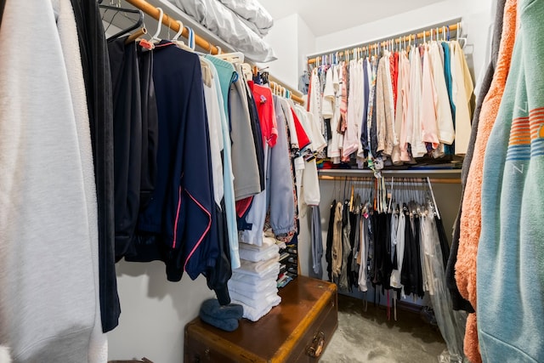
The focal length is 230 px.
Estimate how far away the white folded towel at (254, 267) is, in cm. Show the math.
Endpoints: (233, 270), (278, 263)
Real span ≈ 23.8 cm
Span in the image = √((278 - 233)² + (270 - 263)²) = 46 px
Depth = focal length · real span / span in the image = 230 · 23.8 / 46 = 119.0 cm
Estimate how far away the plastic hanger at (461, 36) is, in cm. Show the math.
Endpoints: (457, 23), (464, 48)
Real span ≈ 17.4 cm
Span in the image = √((464 - 457)² + (48 - 23)²) = 26 px
Depth = focal length · real span / span in the image = 230 · 17.4 / 26 = 153.9 cm
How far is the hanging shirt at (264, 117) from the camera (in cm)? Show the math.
Endpoints: (253, 81), (270, 147)
Real span ≈ 27.9 cm
Span in the image = √((270 - 253)² + (147 - 81)²) = 68 px
Depth = focal length · real span / span in the image = 230 · 27.9 / 68 = 94.4 cm
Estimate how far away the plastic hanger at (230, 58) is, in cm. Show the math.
Endpoints: (213, 56), (244, 56)
Real span ≈ 12.4 cm
Span in the image = 244 - 213 = 31 px
Depth = focal length · real span / span in the image = 230 · 12.4 / 31 = 92.0 cm
